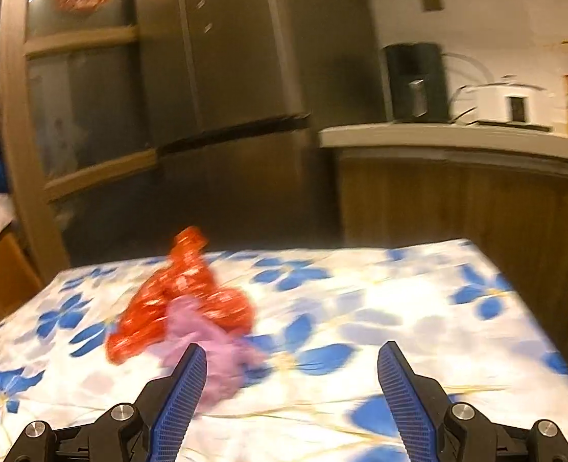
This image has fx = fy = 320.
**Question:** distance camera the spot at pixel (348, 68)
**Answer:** 38.1 in

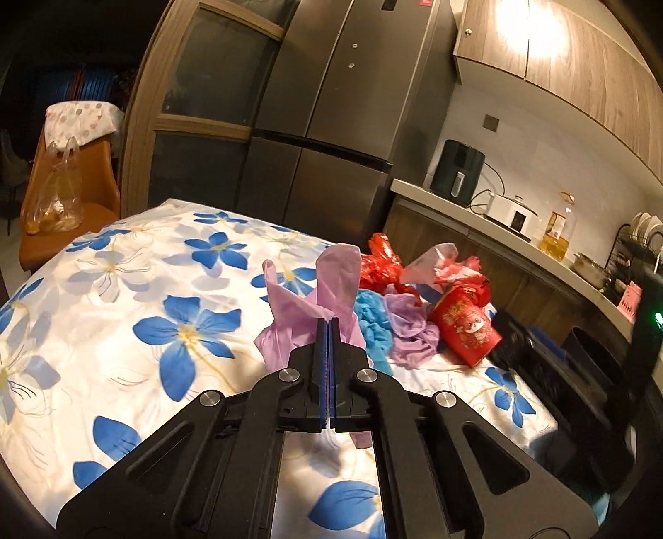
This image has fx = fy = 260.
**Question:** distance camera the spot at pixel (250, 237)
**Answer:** 15.4 in

